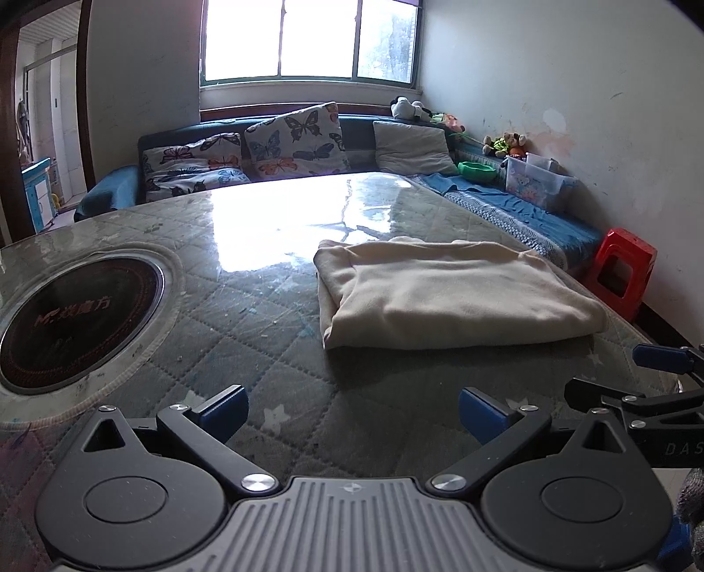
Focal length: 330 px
the cream garment at [458, 294] depth (from camera): 11 inches
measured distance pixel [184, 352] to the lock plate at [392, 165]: Not in view
